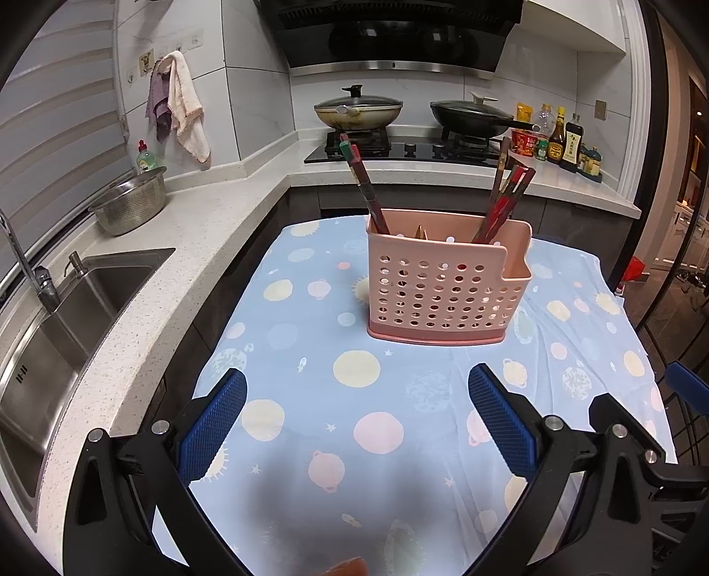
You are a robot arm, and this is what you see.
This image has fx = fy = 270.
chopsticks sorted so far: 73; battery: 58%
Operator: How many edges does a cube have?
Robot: 12 edges
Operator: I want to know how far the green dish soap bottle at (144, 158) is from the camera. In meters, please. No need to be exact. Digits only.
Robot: 0.62
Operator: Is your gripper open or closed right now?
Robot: It's open.
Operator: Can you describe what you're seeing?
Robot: I see a kitchen with a pink perforated holder of dark red and brown sticks on a blue patterned cloth, with a sink on the left and two lidded pans on a stove behind.
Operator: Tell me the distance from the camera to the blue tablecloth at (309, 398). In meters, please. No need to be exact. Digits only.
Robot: 0.28
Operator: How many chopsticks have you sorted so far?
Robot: 73 chopsticks
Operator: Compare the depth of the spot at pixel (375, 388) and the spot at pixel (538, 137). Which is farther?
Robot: spot at pixel (538, 137)
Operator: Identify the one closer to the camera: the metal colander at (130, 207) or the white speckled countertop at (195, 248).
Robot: white speckled countertop
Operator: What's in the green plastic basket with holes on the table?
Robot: The basket is pink, not green; it holds chopsticks or similar sticks.
